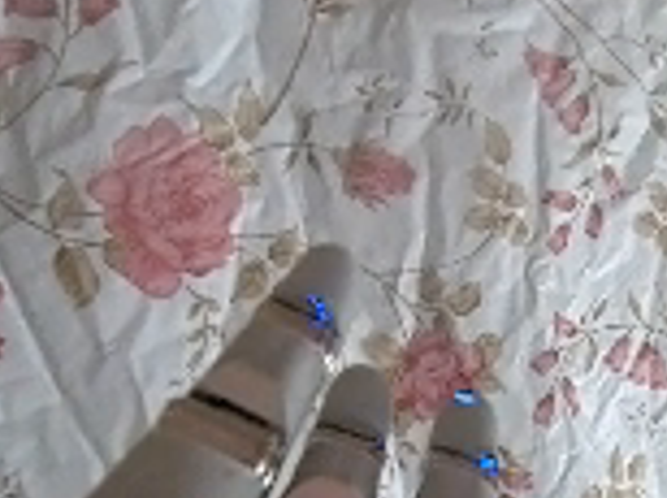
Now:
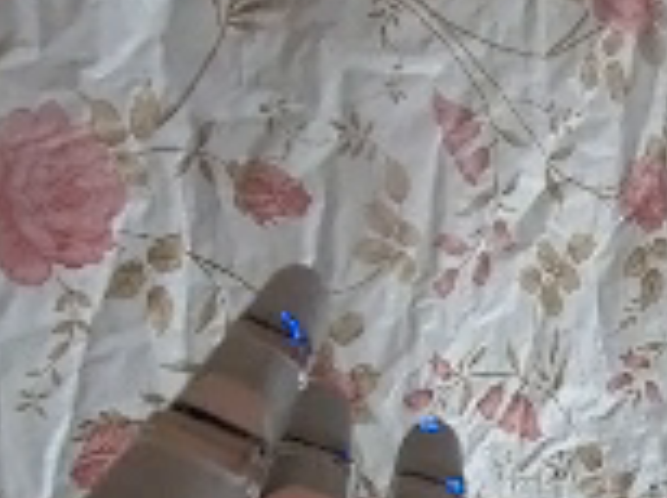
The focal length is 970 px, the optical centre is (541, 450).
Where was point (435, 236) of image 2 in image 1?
[542, 193]
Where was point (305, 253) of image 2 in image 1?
[413, 229]
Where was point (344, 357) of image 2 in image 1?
[464, 328]
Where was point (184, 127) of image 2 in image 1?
[287, 121]
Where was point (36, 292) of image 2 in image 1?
[169, 303]
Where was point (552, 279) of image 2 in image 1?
out of view
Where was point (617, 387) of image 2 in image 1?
out of view
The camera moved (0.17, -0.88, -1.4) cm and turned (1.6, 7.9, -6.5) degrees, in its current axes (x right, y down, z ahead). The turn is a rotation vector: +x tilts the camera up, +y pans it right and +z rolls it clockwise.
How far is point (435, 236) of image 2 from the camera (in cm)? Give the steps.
Same point in image 1: (542, 193)
Lens distortion: small, but non-square pixels can throw off triangulation
Depth ≈ 62.0 cm
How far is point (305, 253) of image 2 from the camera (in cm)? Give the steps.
Same point in image 1: (413, 229)
Lens distortion: small, but non-square pixels can throw off triangulation
Depth ≈ 58.6 cm
